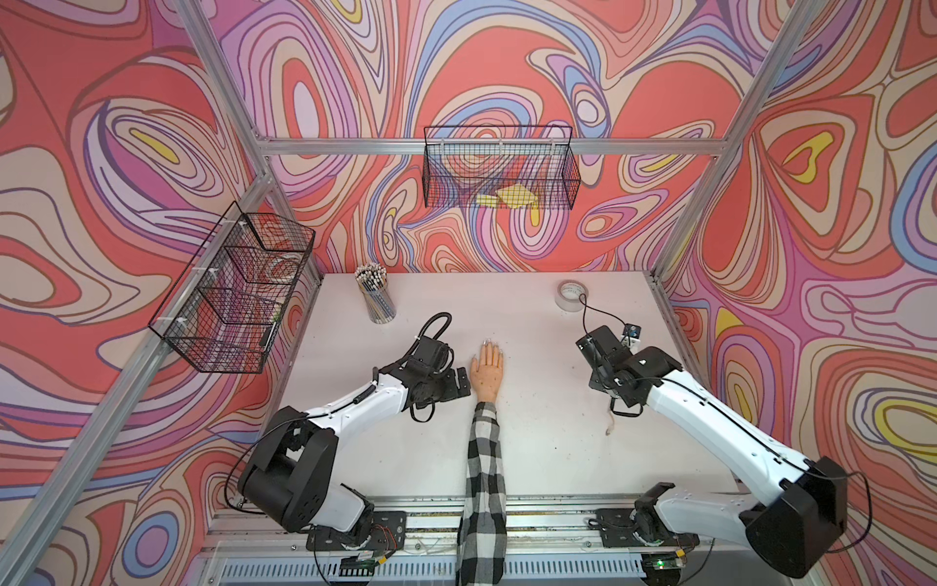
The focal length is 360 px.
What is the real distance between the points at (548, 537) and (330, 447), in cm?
55.0
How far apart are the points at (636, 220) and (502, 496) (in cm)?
88.9
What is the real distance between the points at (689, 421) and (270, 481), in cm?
55.6
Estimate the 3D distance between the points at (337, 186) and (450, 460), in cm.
79.6
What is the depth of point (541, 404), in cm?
94.0
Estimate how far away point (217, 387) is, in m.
0.793
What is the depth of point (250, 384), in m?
0.908
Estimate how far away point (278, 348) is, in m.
1.036
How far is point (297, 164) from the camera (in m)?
0.959
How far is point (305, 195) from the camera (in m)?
1.031
